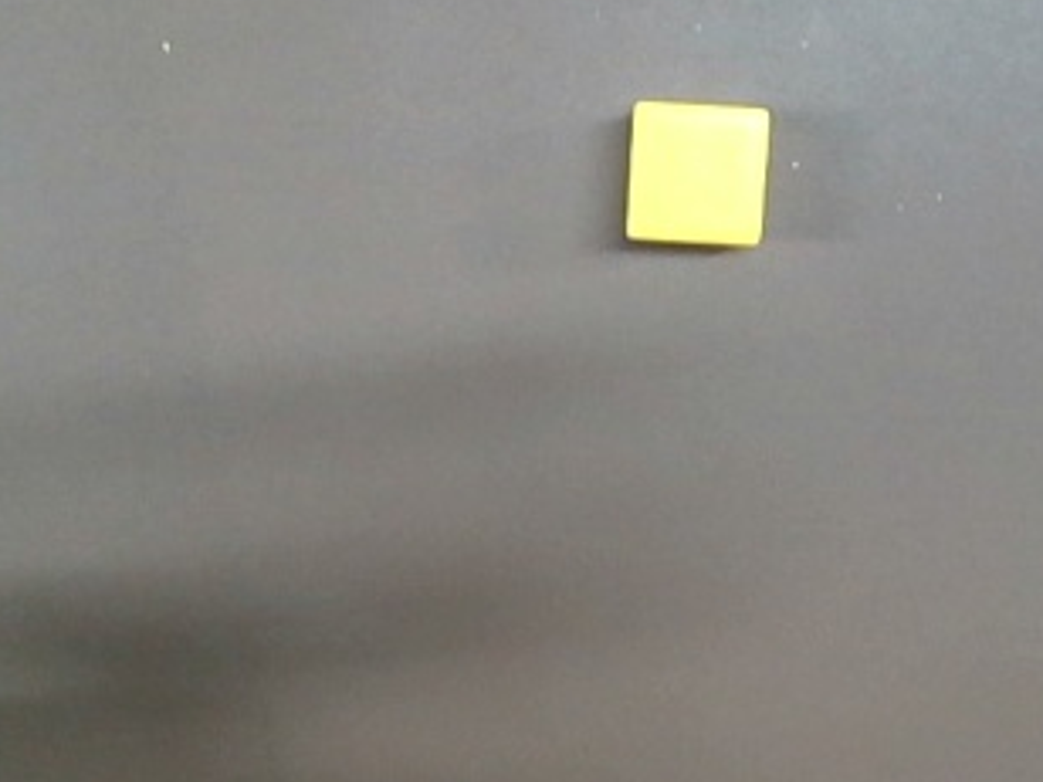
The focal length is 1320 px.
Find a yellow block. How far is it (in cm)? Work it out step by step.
Position in the image: (699, 160)
Endpoints: (632, 170), (767, 178)
Apparent size = √((767 - 632)² + (178 - 170)²) = 135 px
Physical size ≈ 5.1 cm
Depth = focal length · physical size / apparent size = 1320 · 5.1 / 135 = 49.9 cm
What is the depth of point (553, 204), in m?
0.529
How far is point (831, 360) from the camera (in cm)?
53.9
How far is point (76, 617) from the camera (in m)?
0.571
